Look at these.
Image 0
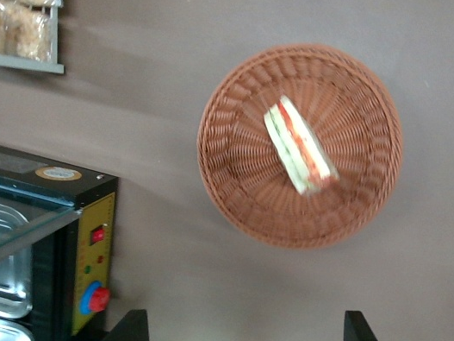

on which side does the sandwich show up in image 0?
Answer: right
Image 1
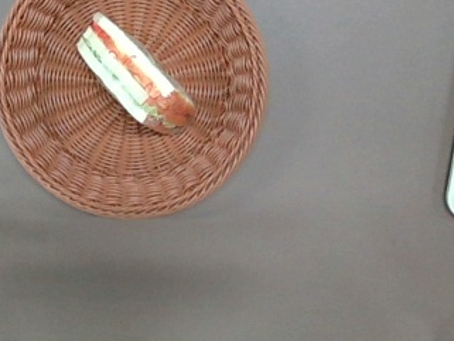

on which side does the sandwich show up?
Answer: left
